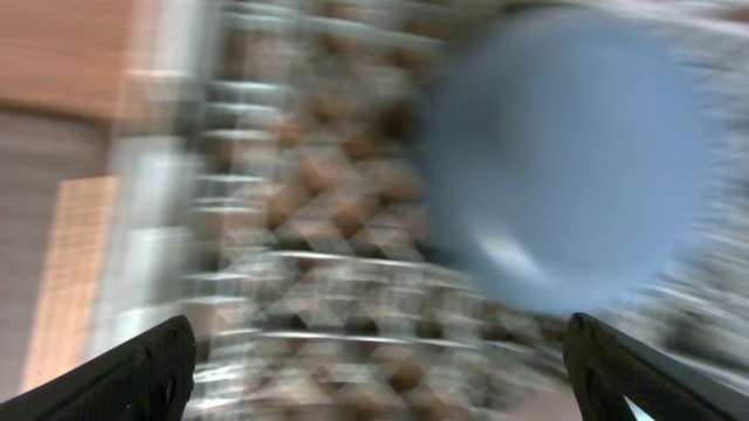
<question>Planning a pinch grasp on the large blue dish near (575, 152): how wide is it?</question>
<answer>Roughly 0.17 m.</answer>
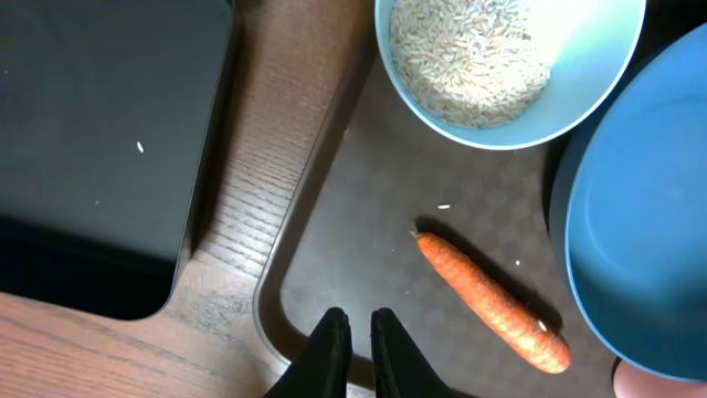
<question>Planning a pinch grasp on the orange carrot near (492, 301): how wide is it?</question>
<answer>Roughly 0.02 m.</answer>
